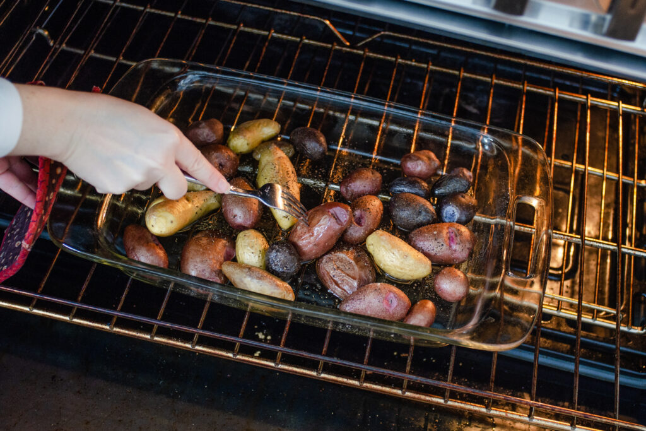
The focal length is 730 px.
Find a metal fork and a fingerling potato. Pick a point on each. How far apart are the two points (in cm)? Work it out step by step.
Metal fork: at (268, 197), depth ≈ 54.5 cm
Fingerling potato: at (180, 211), depth ≈ 54.5 cm
Gap in the image plane ≈ 6.6 cm
Depth gap = 54.5 - 54.5 = 0.0 cm
Straight-line distance = √(gap in the image plane² + depth gap²) = √(6.6² + 0.0²) = 6.6 cm
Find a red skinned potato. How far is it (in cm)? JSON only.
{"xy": [377, 301], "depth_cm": 51.4}
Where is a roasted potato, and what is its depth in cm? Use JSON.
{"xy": [279, 176], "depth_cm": 56.5}
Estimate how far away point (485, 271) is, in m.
0.552
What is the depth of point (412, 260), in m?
0.537
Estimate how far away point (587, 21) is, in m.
0.422
